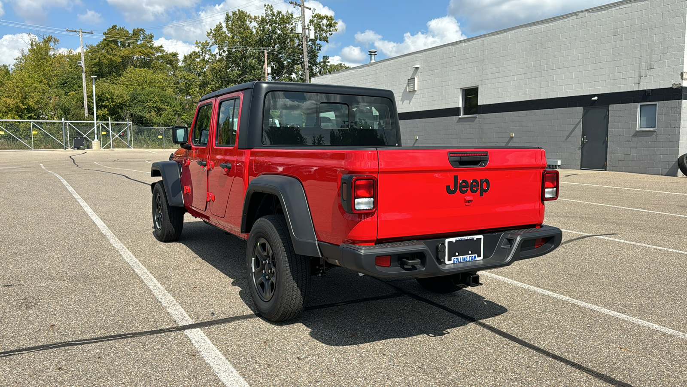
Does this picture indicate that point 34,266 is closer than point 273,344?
No

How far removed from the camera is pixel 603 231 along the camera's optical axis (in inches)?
312

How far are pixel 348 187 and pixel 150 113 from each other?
191ft

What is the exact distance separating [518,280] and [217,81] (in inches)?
2022

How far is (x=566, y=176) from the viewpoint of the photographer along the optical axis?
1703 cm

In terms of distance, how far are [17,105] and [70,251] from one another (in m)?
56.5

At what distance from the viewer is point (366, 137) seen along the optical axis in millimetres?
5473

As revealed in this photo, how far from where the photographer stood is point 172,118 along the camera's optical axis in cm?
5803

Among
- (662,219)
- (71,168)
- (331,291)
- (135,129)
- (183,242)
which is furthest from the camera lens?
(135,129)

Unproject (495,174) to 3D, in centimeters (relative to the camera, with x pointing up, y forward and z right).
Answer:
(14, 383, 111)

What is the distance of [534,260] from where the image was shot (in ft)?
20.5

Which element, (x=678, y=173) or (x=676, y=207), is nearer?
(x=676, y=207)

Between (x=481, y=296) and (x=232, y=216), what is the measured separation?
2.46 meters

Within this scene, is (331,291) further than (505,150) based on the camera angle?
Yes

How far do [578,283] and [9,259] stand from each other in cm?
633

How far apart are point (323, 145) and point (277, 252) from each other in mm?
1544

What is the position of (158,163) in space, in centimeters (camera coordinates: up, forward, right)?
(40, 707, -251)

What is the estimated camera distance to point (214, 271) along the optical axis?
18.5 feet

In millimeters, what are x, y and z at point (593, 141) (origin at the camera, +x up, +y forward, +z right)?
(1858, 18750, 8967)

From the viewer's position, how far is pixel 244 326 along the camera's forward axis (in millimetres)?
4039

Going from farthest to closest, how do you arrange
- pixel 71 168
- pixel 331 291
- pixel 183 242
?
1. pixel 71 168
2. pixel 183 242
3. pixel 331 291

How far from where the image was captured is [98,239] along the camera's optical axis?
7301mm

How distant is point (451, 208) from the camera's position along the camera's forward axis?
3.67 m
